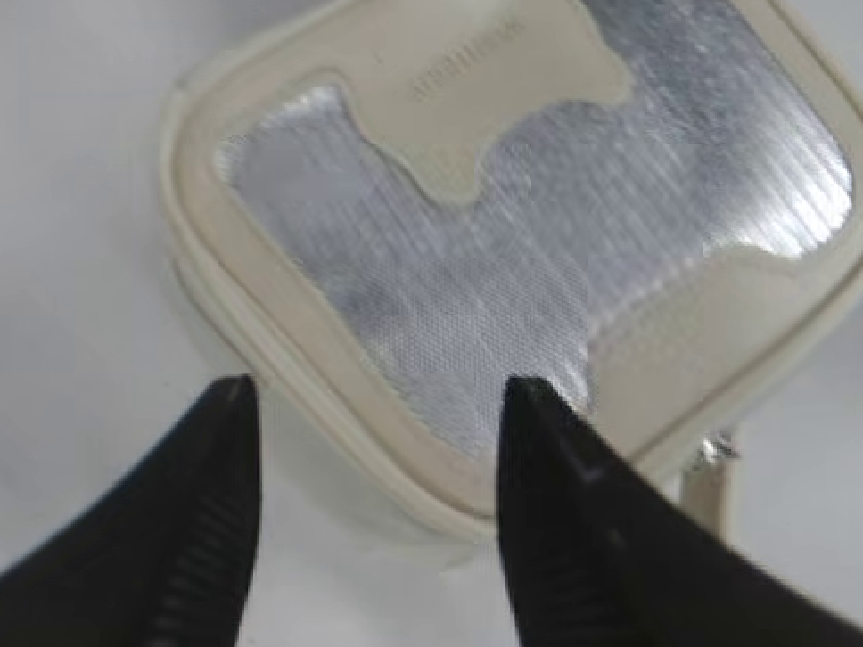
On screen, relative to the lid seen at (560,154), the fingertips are lower.
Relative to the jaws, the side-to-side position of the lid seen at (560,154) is 52 mm right.
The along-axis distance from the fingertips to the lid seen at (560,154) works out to 133 mm.
